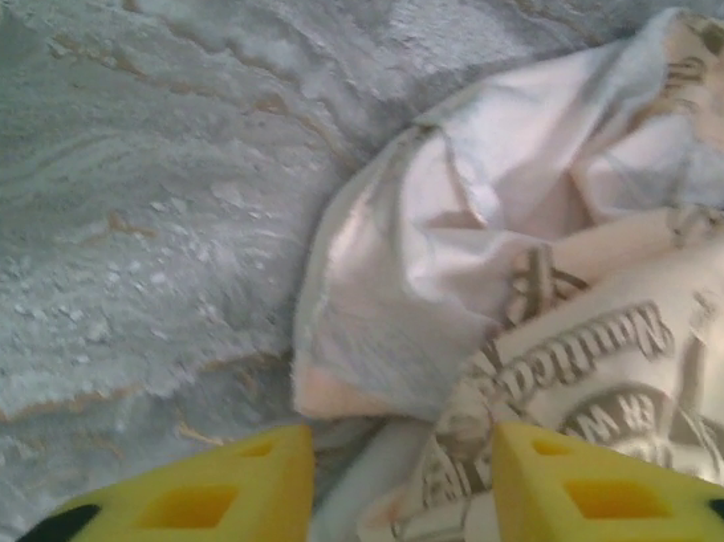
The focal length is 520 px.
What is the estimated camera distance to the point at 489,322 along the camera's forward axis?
0.575 feet

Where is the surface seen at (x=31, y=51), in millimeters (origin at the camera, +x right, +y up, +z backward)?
(-94, 63, -151)

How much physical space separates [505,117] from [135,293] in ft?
0.510

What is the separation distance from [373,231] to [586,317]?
75mm

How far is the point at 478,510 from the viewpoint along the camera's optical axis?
13.9 centimetres

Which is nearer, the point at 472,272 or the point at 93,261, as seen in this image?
the point at 93,261

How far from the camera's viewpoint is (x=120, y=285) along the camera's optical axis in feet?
0.531

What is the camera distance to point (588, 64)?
0.230 meters

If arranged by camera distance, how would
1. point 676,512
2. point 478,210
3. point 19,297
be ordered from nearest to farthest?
point 676,512
point 19,297
point 478,210

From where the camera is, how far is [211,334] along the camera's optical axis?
17.3cm

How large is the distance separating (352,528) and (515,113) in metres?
0.172

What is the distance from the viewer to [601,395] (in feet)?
0.471

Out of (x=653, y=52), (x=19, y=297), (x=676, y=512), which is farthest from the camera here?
(x=653, y=52)

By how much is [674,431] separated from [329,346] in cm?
10.8

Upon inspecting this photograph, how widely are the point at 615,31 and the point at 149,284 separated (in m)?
0.232

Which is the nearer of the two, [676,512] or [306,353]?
[676,512]

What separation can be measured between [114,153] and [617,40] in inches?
8.80

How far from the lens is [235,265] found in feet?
0.573

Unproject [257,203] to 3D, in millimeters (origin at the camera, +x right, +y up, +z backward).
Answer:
(-35, 23, -177)

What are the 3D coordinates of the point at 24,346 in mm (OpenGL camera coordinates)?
(-96, -21, -153)

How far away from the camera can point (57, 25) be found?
0.153 meters

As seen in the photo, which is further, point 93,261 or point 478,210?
point 478,210

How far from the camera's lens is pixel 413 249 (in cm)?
17.5
